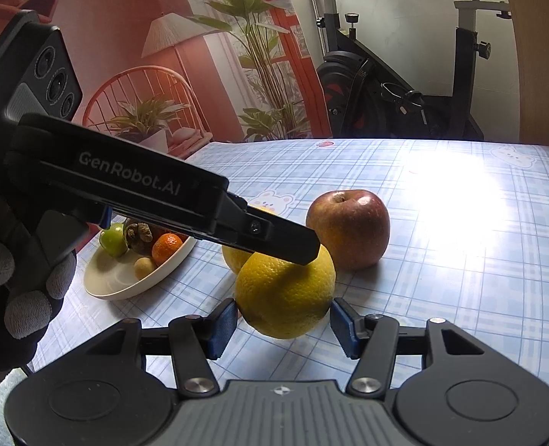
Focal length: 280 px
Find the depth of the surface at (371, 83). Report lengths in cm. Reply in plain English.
Relative to the camera, the surface at (371, 83) sits at a depth of 103.0 cm.

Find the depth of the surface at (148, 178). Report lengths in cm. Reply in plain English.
Relative to the camera, the surface at (148, 178) sits at a depth of 10.0 cm.

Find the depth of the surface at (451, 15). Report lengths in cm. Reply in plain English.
Relative to the camera, the surface at (451, 15) sits at a depth of 77.4 cm.

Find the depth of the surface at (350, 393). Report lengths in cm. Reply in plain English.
Relative to the camera, the surface at (350, 393) sits at a depth of 5.6 cm.

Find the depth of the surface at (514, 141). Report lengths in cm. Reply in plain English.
Relative to the camera, the surface at (514, 141) sits at a depth of 84.0 cm.

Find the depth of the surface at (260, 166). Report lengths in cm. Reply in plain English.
Relative to the camera, the surface at (260, 166) sits at a depth of 49.7 cm.

